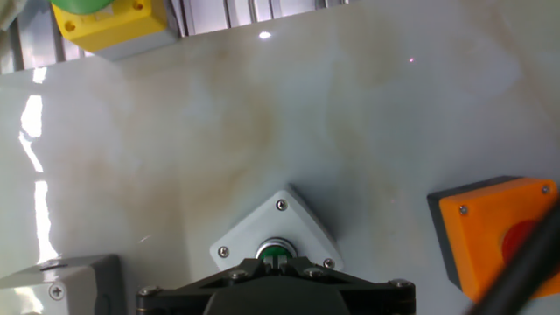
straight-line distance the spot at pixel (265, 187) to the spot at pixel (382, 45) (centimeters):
16
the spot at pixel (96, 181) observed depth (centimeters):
35
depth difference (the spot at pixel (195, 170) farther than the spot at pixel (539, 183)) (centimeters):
7
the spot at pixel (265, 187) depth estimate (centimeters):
35
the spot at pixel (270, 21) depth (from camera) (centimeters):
35
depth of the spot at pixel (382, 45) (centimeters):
34
